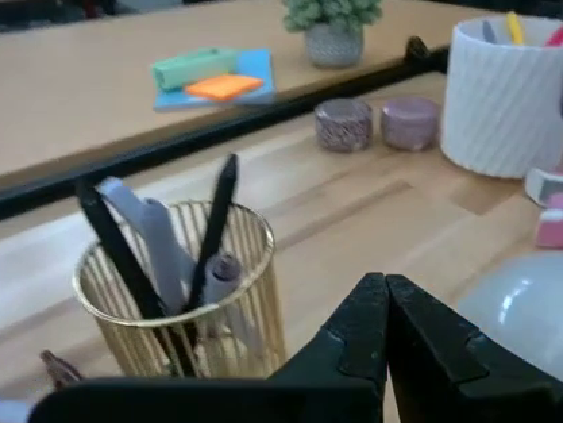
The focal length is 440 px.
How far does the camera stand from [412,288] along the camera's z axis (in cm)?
9.2

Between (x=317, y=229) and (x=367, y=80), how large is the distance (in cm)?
33.0

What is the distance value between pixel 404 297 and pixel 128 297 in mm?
148

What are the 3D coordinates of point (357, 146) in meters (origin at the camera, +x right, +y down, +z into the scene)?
(0.079, -0.067, 0.450)

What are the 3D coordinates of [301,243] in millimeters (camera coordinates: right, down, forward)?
(17, 25, 342)

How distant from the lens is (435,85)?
0.60m

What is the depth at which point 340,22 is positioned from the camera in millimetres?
608

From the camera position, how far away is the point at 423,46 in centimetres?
64.7

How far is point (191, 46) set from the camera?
2.737ft

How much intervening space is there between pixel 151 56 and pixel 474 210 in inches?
25.42

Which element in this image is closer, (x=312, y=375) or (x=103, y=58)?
(x=312, y=375)

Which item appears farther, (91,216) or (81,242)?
(81,242)

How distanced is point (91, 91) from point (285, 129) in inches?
12.54

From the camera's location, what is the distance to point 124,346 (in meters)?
0.17

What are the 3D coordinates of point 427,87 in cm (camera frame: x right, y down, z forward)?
(20.6, -17.6, 59.9)

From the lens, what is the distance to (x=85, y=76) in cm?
72.5

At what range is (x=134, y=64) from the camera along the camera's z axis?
76.1 centimetres

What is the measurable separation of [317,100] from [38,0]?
74.48 inches

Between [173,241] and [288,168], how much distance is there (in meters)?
0.28

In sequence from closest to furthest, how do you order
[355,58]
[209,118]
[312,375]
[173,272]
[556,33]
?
[312,375], [173,272], [556,33], [209,118], [355,58]

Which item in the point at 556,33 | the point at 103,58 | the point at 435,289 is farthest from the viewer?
the point at 103,58

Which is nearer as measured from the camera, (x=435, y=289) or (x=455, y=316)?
(x=455, y=316)

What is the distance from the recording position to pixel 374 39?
2.574 feet
